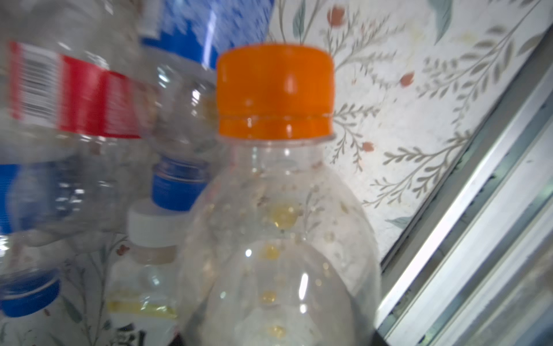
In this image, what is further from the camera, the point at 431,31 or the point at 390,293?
the point at 390,293

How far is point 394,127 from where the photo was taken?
0.128 m

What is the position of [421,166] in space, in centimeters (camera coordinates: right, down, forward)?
(9.6, -0.4, 12.9)

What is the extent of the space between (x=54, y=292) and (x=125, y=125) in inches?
6.29

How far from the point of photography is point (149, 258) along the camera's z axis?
0.362 feet

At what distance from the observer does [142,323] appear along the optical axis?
11.1cm

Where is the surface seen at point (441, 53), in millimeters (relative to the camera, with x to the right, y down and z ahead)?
(101, -68, 118)

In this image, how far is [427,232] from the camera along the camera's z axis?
13.7 centimetres

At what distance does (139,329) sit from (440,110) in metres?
0.219

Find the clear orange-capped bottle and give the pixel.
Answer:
(275, 240)

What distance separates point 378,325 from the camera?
5.98 inches

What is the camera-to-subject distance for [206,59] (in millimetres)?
83

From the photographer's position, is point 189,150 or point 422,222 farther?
point 422,222

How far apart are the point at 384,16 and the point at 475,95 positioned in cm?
7.2

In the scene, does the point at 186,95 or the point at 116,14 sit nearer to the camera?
the point at 186,95

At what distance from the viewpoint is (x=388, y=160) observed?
0.430 feet

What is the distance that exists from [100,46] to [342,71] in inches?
6.92

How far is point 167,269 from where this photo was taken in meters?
0.113
